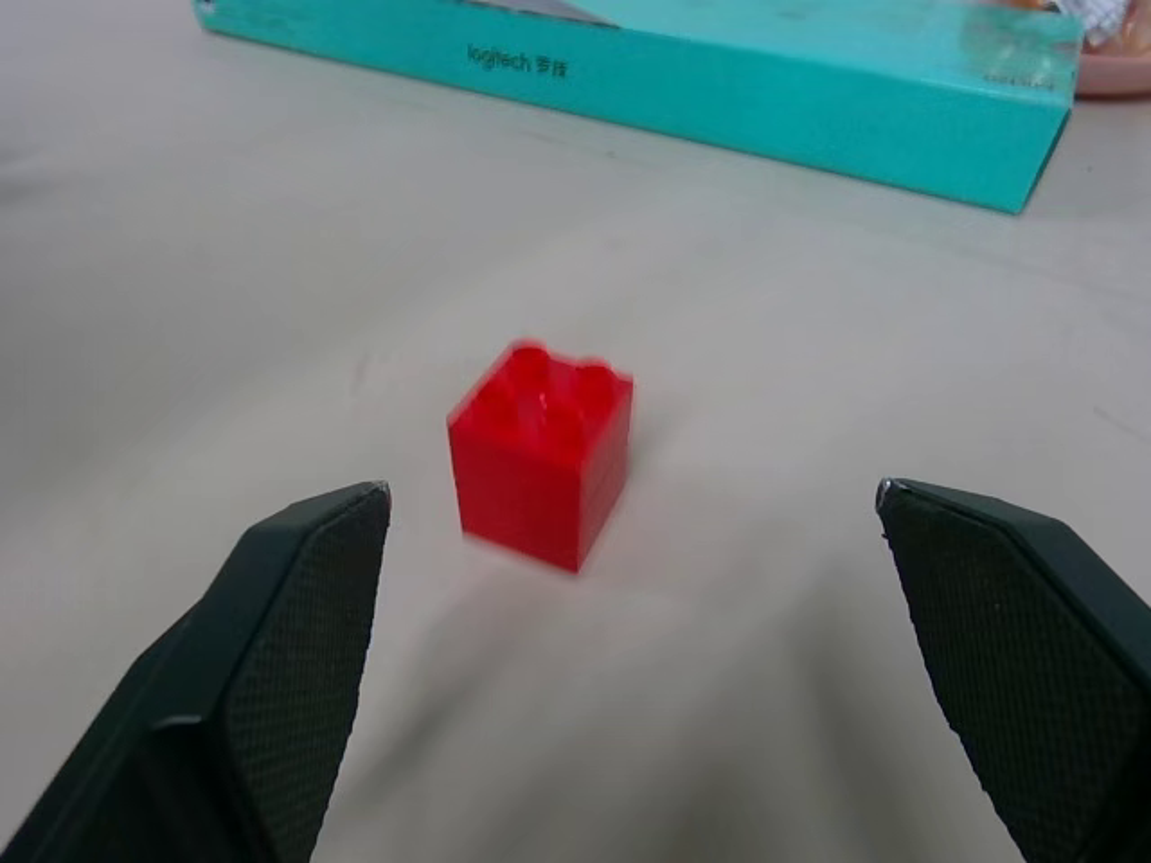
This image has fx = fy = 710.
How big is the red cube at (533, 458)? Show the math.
Real span ≈ 4.2 cm
Opposite edges: (501, 545), (570, 360)
Apparent span = √((570 - 501)² + (545 - 360)²) = 197 px
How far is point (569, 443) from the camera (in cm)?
13.2
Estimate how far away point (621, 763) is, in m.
0.12
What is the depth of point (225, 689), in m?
0.06
